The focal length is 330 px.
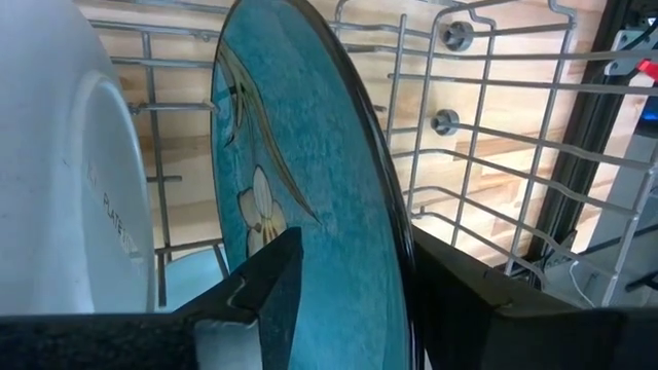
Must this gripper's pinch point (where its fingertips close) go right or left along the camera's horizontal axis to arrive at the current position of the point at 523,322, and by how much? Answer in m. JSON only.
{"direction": "right", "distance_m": 0.019}

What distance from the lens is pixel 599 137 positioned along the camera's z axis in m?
0.470

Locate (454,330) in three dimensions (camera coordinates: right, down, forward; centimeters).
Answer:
(2.7, 3.1, 7.0)

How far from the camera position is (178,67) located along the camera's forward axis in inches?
8.88

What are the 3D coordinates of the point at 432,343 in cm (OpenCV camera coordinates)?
(2.5, 3.9, 8.1)

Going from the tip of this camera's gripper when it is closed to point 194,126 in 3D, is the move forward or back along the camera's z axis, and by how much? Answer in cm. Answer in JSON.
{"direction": "forward", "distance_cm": 13.4}

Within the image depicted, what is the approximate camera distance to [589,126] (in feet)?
1.478

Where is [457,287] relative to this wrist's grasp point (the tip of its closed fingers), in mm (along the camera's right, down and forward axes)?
(16, 3, -40)

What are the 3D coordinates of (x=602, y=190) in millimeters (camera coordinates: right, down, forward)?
(474, 14, 571)

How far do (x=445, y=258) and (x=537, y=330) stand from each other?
33 millimetres

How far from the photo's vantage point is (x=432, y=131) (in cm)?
35.1

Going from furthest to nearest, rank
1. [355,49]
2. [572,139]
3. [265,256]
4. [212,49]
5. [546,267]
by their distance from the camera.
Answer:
[546,267]
[572,139]
[355,49]
[212,49]
[265,256]

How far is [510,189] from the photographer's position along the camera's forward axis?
45.4cm

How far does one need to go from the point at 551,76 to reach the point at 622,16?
0.100 metres

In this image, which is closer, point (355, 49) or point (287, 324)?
point (287, 324)

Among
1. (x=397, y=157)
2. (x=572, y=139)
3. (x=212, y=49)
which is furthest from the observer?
(x=572, y=139)

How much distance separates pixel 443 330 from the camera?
75mm

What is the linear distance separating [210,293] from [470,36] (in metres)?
0.341

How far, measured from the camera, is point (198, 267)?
26.2 cm

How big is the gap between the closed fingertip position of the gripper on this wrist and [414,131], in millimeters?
254

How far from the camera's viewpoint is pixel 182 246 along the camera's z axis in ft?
0.847

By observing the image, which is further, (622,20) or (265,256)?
(622,20)

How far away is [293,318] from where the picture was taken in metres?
0.093

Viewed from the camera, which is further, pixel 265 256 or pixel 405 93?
pixel 405 93

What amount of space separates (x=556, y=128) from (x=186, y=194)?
0.464 m

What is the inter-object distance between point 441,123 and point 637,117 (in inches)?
16.76
